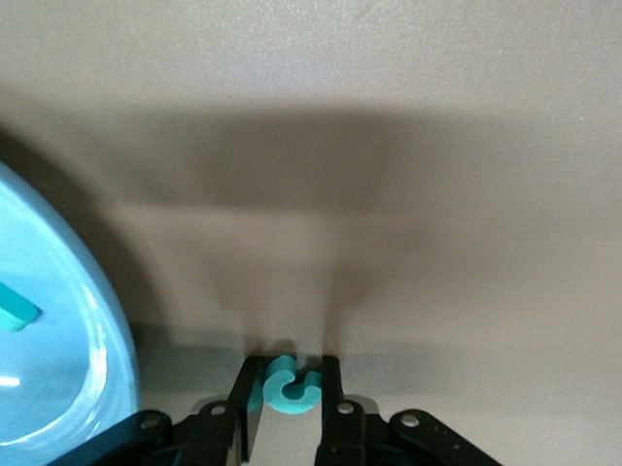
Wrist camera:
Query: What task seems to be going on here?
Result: Moving small teal pieces into a blue dish
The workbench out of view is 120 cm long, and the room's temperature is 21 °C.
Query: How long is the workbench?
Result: The workbench is 120 cm long.
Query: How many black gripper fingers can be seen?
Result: Two
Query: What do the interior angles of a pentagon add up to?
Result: The interior angles of a pentagon add up to 540 degrees.
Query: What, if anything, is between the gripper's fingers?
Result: A small, curved teal piece is between the fingers.
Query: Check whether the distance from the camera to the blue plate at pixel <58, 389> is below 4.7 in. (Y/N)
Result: N
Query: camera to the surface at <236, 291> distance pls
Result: Maybe 5.6 in.
